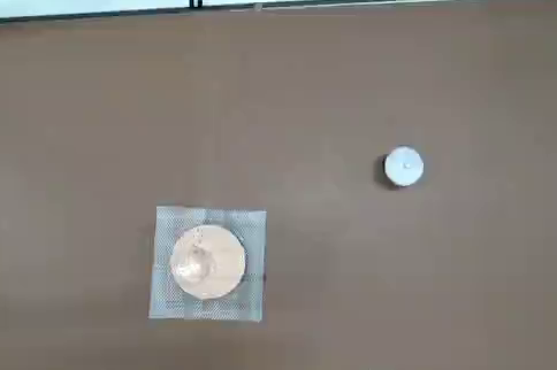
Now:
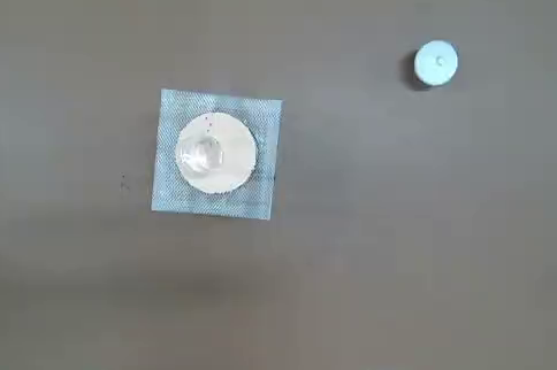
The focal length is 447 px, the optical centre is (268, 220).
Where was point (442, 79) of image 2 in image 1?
[411, 180]
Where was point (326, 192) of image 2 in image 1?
[314, 289]
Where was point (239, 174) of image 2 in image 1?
[231, 279]
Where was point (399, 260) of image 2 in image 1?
[390, 351]
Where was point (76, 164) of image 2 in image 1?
[77, 275]
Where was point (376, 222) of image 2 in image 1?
[364, 315]
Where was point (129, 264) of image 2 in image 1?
out of view
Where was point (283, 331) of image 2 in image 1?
out of view
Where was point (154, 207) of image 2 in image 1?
[152, 315]
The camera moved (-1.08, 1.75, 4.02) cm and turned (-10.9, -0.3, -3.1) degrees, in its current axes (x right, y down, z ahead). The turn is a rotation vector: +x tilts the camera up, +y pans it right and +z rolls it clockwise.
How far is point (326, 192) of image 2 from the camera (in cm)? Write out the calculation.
In image 1: (314, 289)
Lens distortion: small
With the camera's turn undone = (314, 289) rotated by (10.9, 0.3, 3.1) degrees = (314, 206)
Disparity in y = 206 − 192 = 14 px
Pixels from centre = 206 − 220 = -14 px
Depth = (focal length × move down − pixels from centre × move ahead) ÷ disparity = (447 × 1.75 − (-14) × 4.02) ÷ 14 = (782.25 − (-56.28)) ÷ 14 = 838.53 ÷ 14 = 59.9 cm
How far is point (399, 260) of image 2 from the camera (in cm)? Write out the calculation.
In image 1: (390, 351)
Lens distortion: small
With the camera's turn undone = (390, 351) rotated by (10.9, 0.3, 3.1) degrees = (383, 269)
Disparity in x = 383 − 399 = -16 px
Pixels from centre = 383 − 268 = 115 px
Depth = (focal length × move right − pixels from centre × move ahead) ÷ disparity = (447 × (-1.08) − 115 × 4.02) ÷ (-16) = (-482.76 − 462.3) ÷ (-16) = -945.06 ÷ (-16) = 59.1 cm
